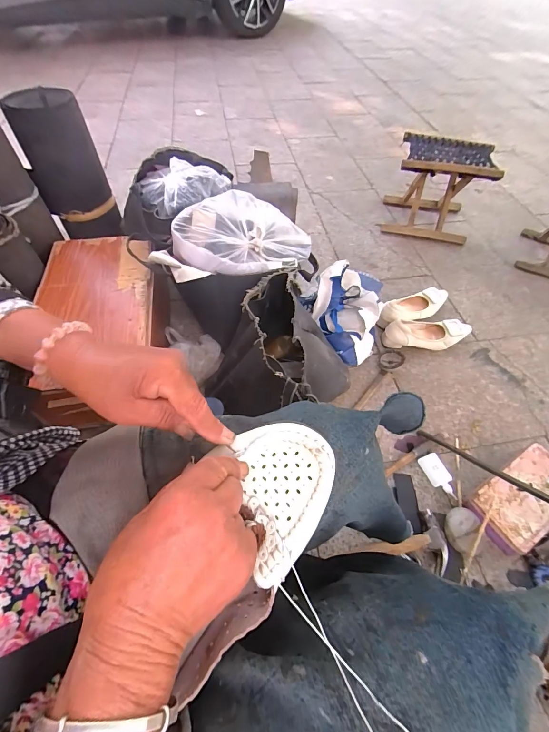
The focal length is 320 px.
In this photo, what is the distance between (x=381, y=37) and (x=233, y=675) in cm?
283.8

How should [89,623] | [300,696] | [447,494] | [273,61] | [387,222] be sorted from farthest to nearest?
1. [273,61]
2. [387,222]
3. [447,494]
4. [300,696]
5. [89,623]

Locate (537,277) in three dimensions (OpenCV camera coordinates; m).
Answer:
(0.815, -0.273, 0.983)

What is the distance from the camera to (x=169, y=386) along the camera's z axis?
9.11 inches

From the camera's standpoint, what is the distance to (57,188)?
2.519 ft

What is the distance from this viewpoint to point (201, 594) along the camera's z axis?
17.5 cm

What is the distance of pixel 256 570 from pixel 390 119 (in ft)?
6.446

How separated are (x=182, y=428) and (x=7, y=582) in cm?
13.3

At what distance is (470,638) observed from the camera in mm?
195

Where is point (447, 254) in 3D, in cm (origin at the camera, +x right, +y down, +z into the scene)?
(57.1, -36.8, 104.7)

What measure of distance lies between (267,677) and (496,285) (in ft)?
3.677

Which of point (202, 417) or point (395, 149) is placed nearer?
point (202, 417)

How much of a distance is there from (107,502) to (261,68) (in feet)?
8.902

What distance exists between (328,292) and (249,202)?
10.34 inches

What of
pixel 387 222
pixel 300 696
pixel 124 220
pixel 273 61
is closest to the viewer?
pixel 300 696

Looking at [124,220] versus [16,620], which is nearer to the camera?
[16,620]

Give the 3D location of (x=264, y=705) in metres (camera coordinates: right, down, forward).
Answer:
(-0.006, 0.208, 0.195)

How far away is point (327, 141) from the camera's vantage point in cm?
148.4

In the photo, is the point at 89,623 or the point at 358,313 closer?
the point at 89,623

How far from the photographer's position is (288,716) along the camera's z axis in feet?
0.614

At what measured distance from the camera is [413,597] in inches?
8.89

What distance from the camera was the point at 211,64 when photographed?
2140 millimetres

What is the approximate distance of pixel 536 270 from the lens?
3.283 ft
